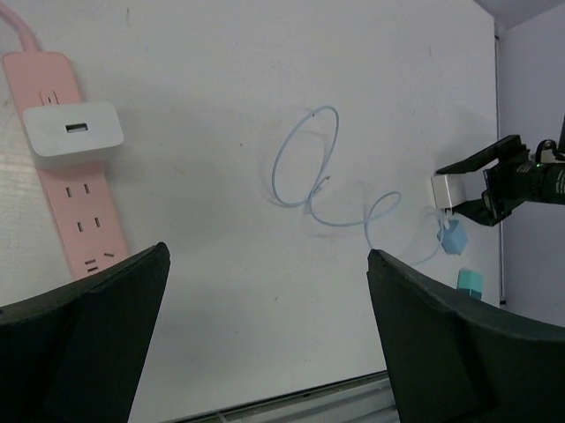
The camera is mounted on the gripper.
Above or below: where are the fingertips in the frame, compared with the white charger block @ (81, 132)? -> Below
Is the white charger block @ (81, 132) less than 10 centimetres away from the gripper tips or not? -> No
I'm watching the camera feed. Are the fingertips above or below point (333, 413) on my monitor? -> Above
